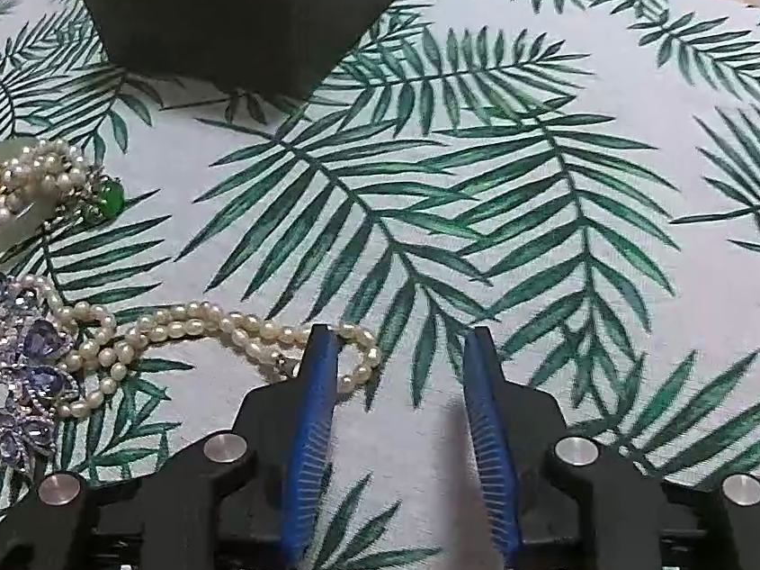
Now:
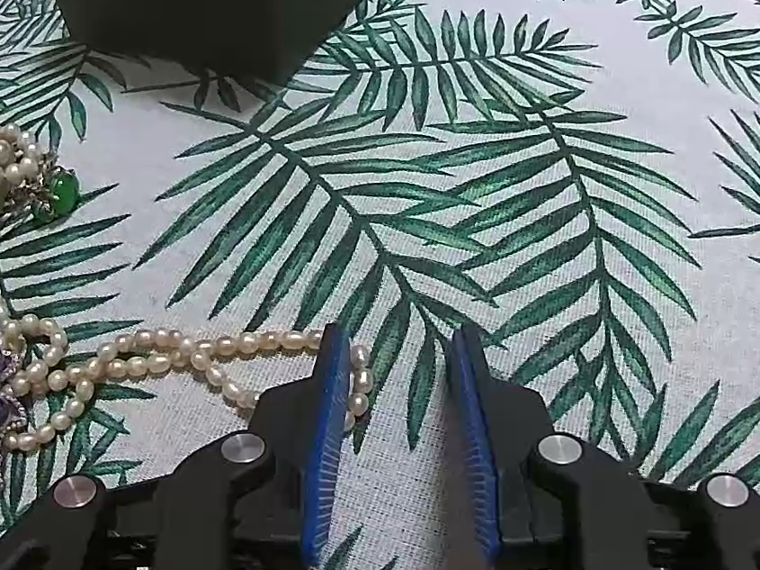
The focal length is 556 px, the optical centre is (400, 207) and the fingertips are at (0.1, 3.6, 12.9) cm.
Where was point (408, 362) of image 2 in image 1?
[413, 334]
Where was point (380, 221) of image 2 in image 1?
[390, 215]
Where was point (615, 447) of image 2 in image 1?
[597, 407]
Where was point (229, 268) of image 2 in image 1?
[259, 258]
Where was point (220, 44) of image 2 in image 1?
[243, 64]
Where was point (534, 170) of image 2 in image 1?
[528, 168]
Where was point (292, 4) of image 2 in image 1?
[309, 28]
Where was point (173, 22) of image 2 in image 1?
[200, 45]
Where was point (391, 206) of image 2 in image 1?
[400, 202]
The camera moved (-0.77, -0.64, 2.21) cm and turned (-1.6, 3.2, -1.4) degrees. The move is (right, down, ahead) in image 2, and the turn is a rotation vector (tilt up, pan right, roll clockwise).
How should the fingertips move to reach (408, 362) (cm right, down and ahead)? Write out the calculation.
In image 1: (413, 334)
Lens distortion: small
With the camera's turn undone = (413, 334) rotated by (1.6, -3.2, 1.4) degrees = (379, 318)
Parallax in y = 318 - 362 = -44 px
Pixels from centre = 318 - 207 = 111 px
Depth = (focal length × move down - pixels from centre × move ahead) / parallax = (556 × (-0.64) - 111 × 2.21) / (-44) = (-355.84 - 245.31) / (-44) = -601.15 / (-44) = 13.7 cm
Right of the camera = (x - centre x) × depth / focal length = (408 - 400) × 13.7 / 556 = 0.2 cm
Down from the camera = (y - centre y) × depth / focal length = (362 - 207) × 13.7 / 556 = 3.8 cm
Offset = (right, down, depth) - fingertips = (0.2, 3.8, 13.7) - (0.1, 3.6, 12.9) = (0.1, 0.2, 0.8) cm
If I closed now, would that point be between the fingertips? maybe
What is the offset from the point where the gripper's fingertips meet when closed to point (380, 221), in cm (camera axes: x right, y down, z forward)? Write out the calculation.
In image 1: (390, 215)
Lens distortion: small
With the camera's turn undone = (390, 215) rotated by (1.6, -3.2, 1.4) degrees = (359, 199)
Parallax in y = 199 - 221 = -22 px
Pixels from centre = 199 - 207 = -8 px
Depth = (focal length × move down - pixels from centre × move ahead) / parallax = (556 × (-0.64) - (-8) × 2.21) / (-22) = (-355.84 - (-17.68)) / (-22) = -338.16 / (-22) = 15.4 cm
Right of the camera = (x - centre x) × depth / focal length = (380 - 400) × 15.4 / 556 = -0.6 cm
Down from the camera = (y - centre y) × depth / focal length = (221 - 207) × 15.4 / 556 = 0.4 cm
Offset = (right, down, depth) - fingertips = (-0.6, 0.4, 15.4) - (0.1, 3.6, 12.9) = (-0.7, -3.2, 2.5) cm
If I closed now, would that point be between the fingertips? no
